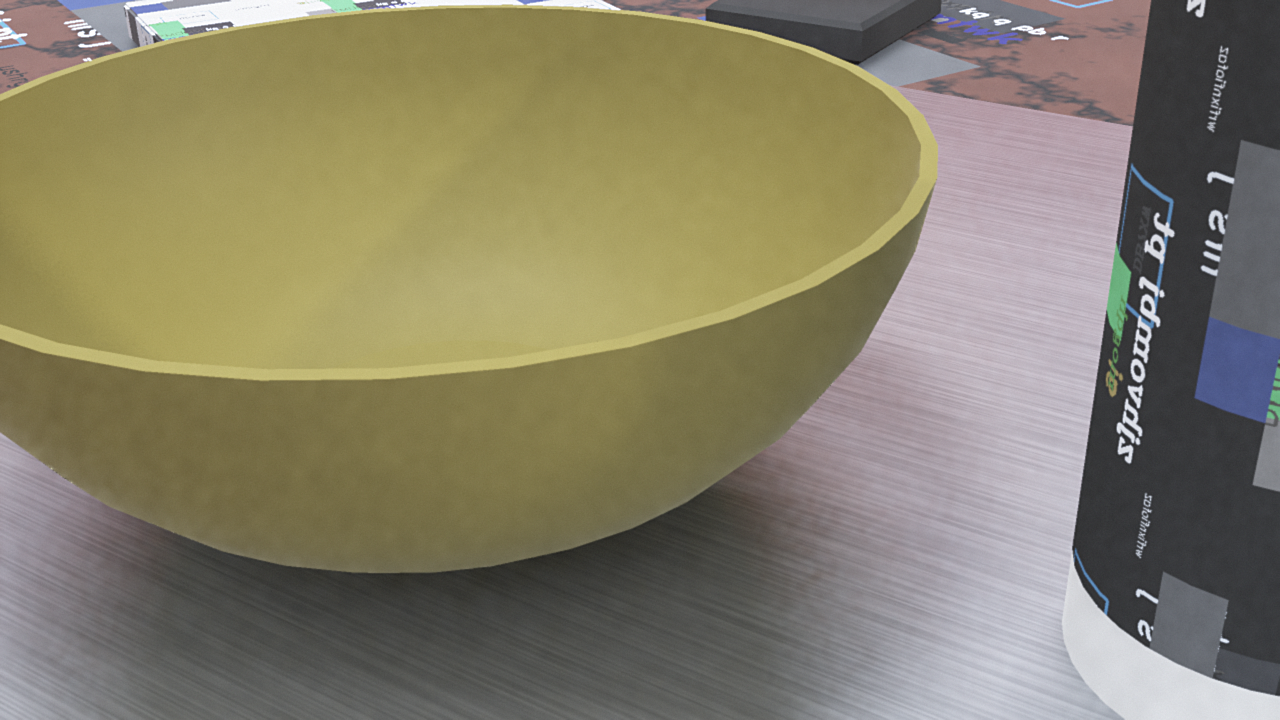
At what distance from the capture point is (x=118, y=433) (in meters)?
0.207

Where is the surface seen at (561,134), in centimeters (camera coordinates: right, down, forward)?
(-1.9, -5.4, 35.8)

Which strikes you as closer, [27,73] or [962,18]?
[27,73]

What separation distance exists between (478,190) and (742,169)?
0.066 meters

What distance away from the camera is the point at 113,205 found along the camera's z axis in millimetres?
321

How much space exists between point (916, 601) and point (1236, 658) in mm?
58

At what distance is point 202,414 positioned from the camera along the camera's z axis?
19.9 centimetres

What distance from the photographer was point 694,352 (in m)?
0.207

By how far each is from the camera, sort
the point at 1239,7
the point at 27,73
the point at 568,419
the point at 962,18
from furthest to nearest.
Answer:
the point at 962,18 → the point at 27,73 → the point at 568,419 → the point at 1239,7

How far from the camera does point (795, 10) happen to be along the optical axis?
548 mm

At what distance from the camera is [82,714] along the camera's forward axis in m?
0.235

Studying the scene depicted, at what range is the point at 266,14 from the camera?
0.554 metres

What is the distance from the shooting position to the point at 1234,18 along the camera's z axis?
18.1 cm

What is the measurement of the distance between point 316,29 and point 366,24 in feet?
0.038

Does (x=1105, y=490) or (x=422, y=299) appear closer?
(x=1105, y=490)

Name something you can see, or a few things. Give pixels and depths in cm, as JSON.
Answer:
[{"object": "bowl", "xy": [437, 255], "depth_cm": 35.4}]

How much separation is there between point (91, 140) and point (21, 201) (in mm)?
26

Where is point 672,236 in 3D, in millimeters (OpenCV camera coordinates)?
(7, -28, 342)
